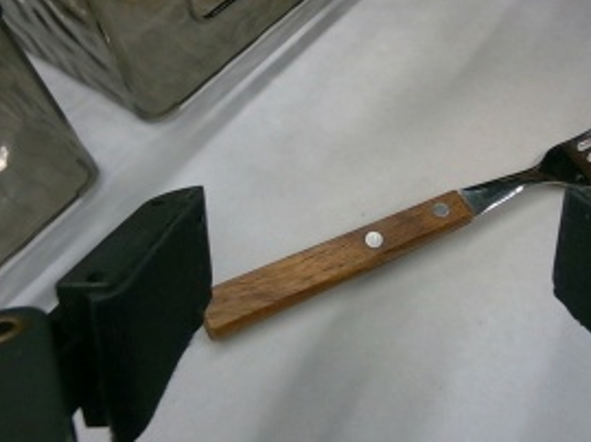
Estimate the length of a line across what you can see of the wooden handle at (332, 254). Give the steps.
Real size ≈ 1.4 cm
Opposite edges: (326, 241), (343, 279)
Size in the image = sqrt((343 - 326)^2 + (279 - 241)^2) = 42 px
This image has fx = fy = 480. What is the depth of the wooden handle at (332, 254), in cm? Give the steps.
Depth = focal length * real size / size in the image = 480 * 1.4 / 42 = 16.0 cm
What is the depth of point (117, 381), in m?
0.065
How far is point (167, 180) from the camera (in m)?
0.189
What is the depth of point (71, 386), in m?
0.063
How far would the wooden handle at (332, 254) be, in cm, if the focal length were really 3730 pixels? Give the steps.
Depth = focal length * real size / size in the image = 3730 * 1.4 / 42 = 124.3 cm
